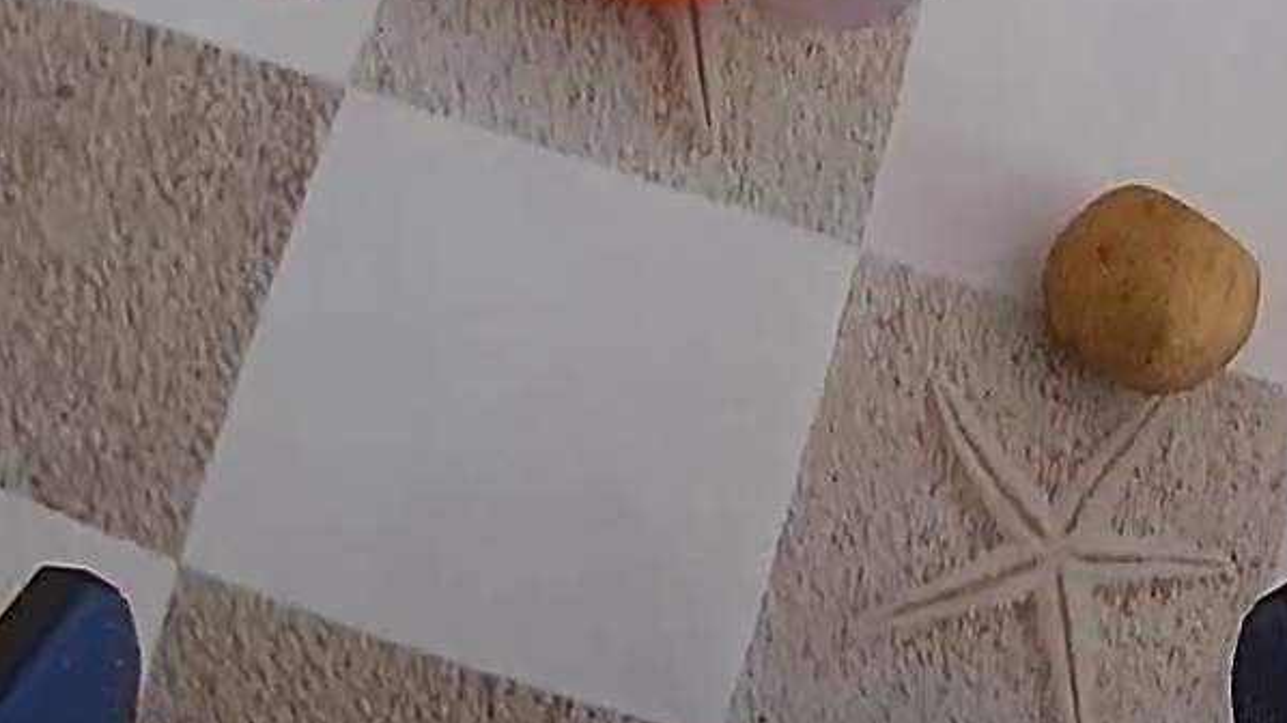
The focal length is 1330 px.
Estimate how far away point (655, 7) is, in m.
0.173
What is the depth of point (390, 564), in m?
0.151
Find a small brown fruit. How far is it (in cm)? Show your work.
Location: (1150, 287)
Edges: (1102, 384), (1192, 205)
Size in pixels = √((1192 - 1102)² + (384 - 205)²) = 200 px
Physical size ≈ 2.4 cm
Distance = focal length × physical size / size in pixels = 1330 × 2.4 / 200 = 16.0 cm
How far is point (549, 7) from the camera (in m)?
0.171
